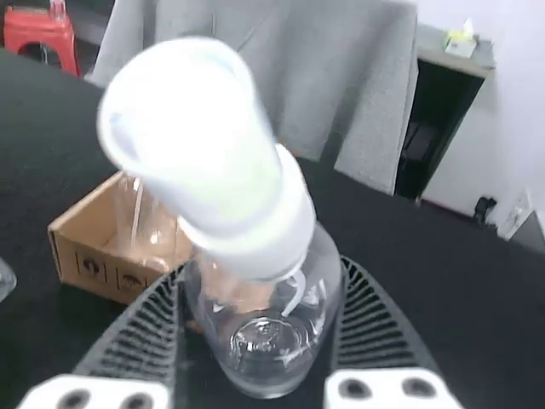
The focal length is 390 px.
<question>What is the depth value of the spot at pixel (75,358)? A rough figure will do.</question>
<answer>242 mm</answer>
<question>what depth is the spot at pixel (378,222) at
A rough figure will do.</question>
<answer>403 mm</answer>
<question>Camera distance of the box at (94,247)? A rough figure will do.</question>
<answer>258 mm</answer>
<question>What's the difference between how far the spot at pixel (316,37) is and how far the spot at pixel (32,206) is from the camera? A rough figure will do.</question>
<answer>244 mm</answer>
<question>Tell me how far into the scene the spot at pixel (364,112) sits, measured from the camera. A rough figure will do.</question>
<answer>617 mm</answer>
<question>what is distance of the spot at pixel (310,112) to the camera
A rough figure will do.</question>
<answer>640 mm</answer>
